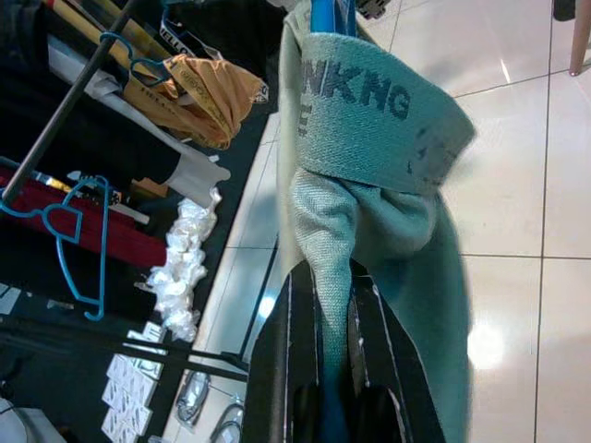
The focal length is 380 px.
sensor-to-fabric near [365, 222] distance	4 inches.
camera depth of point [41, 36]	27 inches.
measured depth of point [234, 85]	28 inches.
